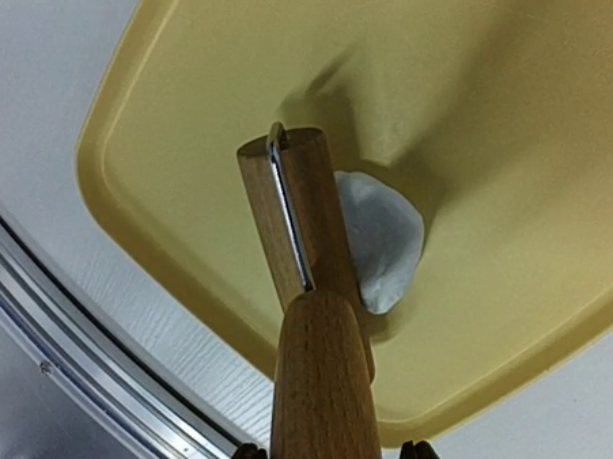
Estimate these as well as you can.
Q1. Tell me if the surface at <97, 137> is farther away than the roller at <305, 226>. Reply YES or NO.
A1. YES

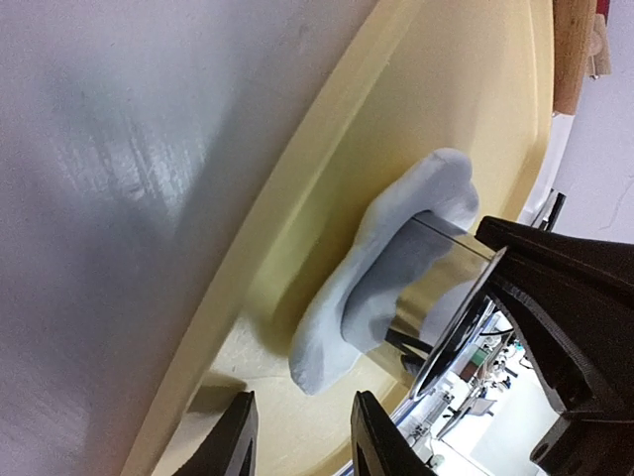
Q2. Tell me if the surface at <401, 276> is farther away than the tray at <297, 208>. Reply YES or NO.
A2. YES

